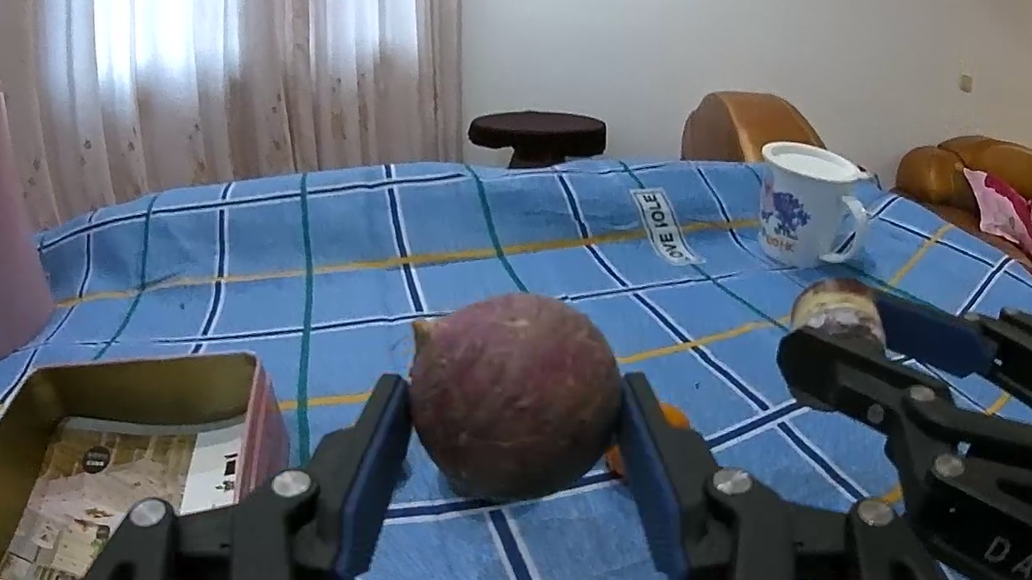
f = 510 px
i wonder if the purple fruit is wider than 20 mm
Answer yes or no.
Yes.
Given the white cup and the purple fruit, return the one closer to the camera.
The purple fruit.
